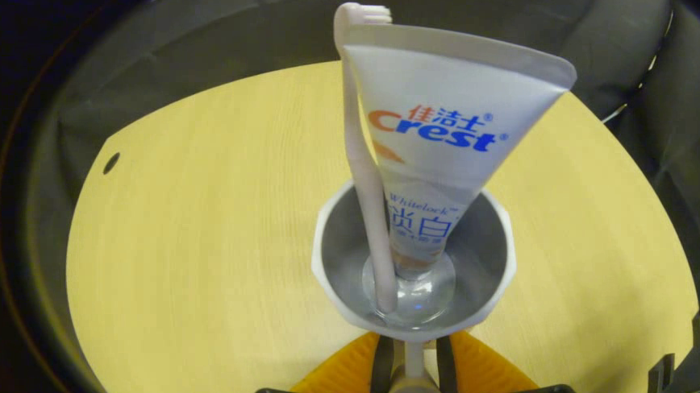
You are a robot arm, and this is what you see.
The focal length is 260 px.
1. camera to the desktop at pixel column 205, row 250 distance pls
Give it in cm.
25.7 cm
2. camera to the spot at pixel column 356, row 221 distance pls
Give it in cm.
12.2 cm
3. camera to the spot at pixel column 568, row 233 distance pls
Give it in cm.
21.7 cm
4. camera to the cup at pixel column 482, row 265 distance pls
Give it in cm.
10.9 cm
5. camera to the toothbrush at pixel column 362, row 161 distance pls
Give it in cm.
9.9 cm
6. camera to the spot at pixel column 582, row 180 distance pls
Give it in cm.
25.6 cm
